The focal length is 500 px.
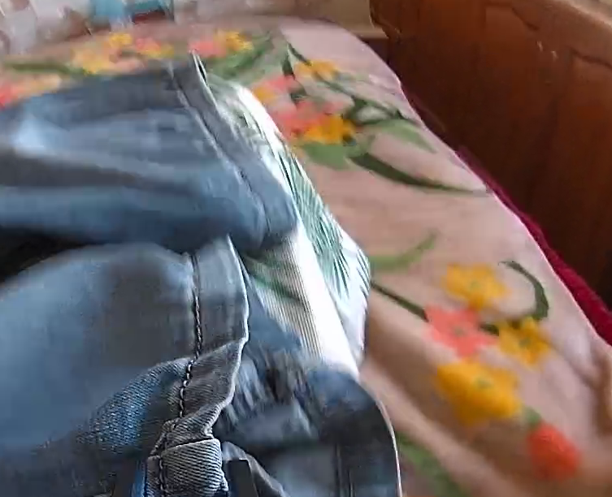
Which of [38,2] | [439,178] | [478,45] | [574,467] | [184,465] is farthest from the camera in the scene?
[38,2]

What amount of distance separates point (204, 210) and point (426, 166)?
0.496 m

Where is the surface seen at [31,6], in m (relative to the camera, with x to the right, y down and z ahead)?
(-0.973, -1.006, 1.626)

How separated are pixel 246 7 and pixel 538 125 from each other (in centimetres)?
119.2

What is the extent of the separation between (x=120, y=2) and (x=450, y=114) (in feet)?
4.051

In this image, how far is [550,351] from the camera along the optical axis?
0.395 metres

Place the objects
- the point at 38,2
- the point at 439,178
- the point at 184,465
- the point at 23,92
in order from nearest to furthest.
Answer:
the point at 184,465 → the point at 439,178 → the point at 23,92 → the point at 38,2

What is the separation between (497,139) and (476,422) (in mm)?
1224

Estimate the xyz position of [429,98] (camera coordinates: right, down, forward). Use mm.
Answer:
(456, -541, 1740)

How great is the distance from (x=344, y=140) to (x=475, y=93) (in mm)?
956

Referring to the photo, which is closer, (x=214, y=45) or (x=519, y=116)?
(x=214, y=45)

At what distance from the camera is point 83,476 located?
11.4 cm

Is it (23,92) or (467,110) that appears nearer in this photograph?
(23,92)

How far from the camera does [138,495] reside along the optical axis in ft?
0.290

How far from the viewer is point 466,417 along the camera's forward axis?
1.155ft

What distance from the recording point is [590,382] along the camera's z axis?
36.5 centimetres

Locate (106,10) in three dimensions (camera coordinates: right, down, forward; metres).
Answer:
(-0.676, -0.937, 1.680)

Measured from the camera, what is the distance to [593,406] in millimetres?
346

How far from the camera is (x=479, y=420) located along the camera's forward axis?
35.0cm

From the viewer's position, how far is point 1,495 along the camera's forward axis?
107mm

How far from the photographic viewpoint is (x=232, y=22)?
121.4 cm

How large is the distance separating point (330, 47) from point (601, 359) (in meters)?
0.874
